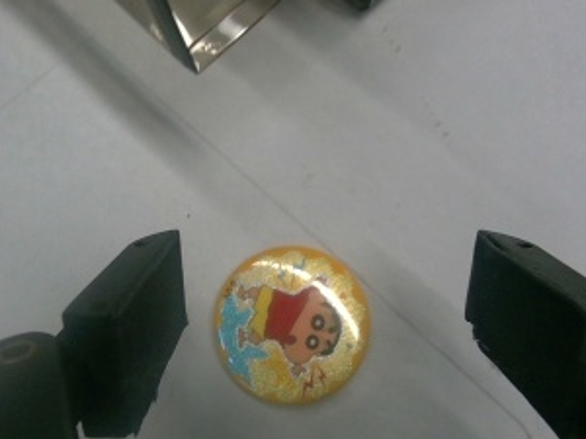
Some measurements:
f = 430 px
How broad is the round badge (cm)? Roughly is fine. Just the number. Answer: 4
